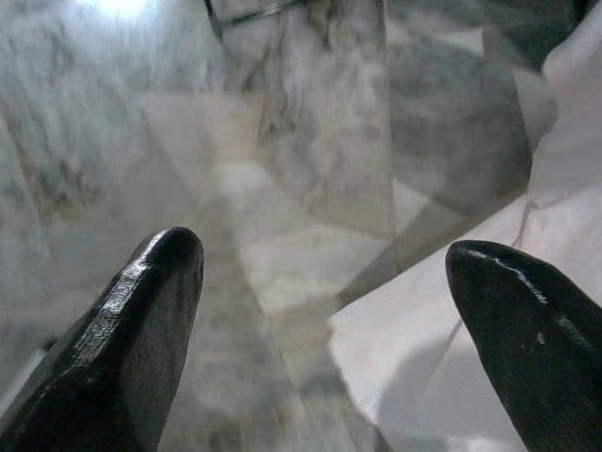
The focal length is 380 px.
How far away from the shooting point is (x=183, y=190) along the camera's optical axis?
0.813 meters

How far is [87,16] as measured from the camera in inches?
41.85

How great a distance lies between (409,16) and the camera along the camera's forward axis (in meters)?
0.997

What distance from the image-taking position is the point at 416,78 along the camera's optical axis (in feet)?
2.983

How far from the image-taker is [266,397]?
0.629 m

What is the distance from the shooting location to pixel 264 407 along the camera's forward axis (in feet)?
2.043

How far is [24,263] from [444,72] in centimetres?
101.9

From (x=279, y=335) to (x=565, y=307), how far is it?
645 millimetres

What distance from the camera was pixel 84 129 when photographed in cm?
88.7

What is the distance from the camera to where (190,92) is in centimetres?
92.1

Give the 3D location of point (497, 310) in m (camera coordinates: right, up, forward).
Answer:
(0.041, -0.018, 0.080)

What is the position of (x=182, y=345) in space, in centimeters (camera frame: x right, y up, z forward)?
(-2.7, -2.7, 8.5)

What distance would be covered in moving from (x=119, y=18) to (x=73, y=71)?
0.213 meters

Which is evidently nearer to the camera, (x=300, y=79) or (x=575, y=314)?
(x=575, y=314)

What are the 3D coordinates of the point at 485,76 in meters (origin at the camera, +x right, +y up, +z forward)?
(0.436, 0.355, 0.905)

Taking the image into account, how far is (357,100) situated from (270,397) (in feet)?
2.169

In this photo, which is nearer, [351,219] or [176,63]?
[351,219]

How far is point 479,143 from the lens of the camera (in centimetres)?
84.1

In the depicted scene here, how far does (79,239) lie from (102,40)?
583 millimetres

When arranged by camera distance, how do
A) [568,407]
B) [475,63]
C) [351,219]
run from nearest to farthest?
[568,407]
[351,219]
[475,63]

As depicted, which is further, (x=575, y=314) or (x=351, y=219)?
(x=351, y=219)

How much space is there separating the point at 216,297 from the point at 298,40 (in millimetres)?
687

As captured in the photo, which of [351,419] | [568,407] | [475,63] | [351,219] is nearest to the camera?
[568,407]
